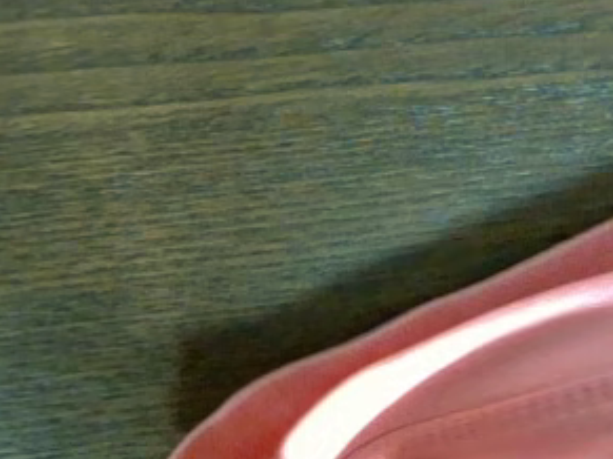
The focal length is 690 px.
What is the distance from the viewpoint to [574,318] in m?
0.109

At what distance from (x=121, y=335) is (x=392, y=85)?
0.059 meters

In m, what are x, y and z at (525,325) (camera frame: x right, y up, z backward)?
(0.033, -0.015, -0.107)

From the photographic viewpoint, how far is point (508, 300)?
0.110 meters

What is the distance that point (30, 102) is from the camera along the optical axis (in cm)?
10.3

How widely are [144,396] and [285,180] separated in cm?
4.2

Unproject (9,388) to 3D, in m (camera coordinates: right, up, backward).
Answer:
(-0.048, -0.026, -0.105)

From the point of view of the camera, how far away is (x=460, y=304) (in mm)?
111

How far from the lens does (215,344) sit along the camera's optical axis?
0.111 m

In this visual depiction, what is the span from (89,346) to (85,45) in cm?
4.7

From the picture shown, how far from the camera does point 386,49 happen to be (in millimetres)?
113

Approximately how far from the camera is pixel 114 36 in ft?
0.344

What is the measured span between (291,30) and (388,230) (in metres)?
0.035

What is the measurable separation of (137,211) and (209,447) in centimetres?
3.8

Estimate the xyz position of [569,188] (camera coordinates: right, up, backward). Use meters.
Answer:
(0.043, 0.006, -0.121)

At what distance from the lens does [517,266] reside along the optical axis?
0.391ft

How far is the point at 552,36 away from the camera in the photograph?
119 mm

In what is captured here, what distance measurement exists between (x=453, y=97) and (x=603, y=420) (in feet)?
0.183
